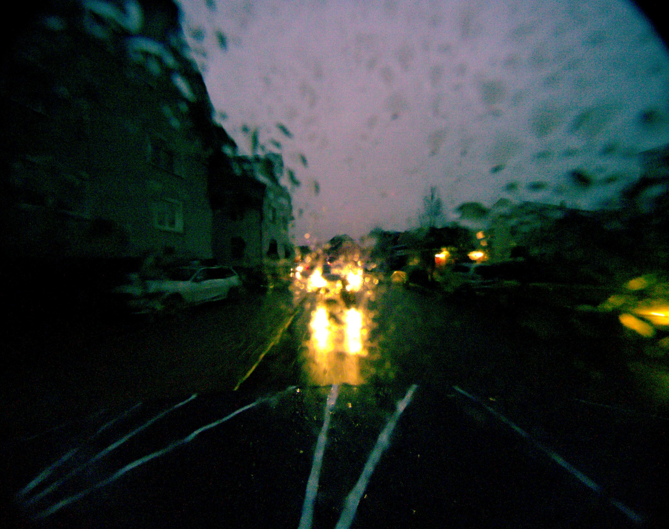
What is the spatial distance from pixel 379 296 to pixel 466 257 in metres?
15.2

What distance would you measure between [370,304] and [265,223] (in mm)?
11168

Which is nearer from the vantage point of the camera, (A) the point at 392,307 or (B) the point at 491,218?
(A) the point at 392,307

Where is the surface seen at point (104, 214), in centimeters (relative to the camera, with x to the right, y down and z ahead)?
(-678, -154, 687)

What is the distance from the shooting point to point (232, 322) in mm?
6748

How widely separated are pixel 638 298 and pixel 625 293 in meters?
0.19

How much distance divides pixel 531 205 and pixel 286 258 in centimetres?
3185

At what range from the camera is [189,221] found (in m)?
10.1

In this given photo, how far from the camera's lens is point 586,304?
5074mm

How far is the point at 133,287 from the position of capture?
706 cm

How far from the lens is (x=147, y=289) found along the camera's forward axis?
6.54 metres

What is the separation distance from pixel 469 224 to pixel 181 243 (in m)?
58.7

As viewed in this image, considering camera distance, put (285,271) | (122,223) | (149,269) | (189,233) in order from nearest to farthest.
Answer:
(122,223) < (149,269) < (189,233) < (285,271)

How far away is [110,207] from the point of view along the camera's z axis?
705cm

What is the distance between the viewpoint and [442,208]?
15.4 metres

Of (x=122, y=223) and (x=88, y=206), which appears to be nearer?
(x=88, y=206)

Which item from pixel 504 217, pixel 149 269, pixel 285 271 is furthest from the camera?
pixel 504 217

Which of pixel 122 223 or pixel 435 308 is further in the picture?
pixel 435 308

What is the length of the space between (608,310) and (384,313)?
16.8ft

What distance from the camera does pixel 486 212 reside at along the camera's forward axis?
32.9 meters

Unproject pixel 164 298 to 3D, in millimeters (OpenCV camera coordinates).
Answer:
(-4612, 858, 6325)

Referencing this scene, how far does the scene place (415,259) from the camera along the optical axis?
87.9 feet

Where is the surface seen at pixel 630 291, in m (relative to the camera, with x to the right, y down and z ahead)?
(5.64, 0.47, 4.50)
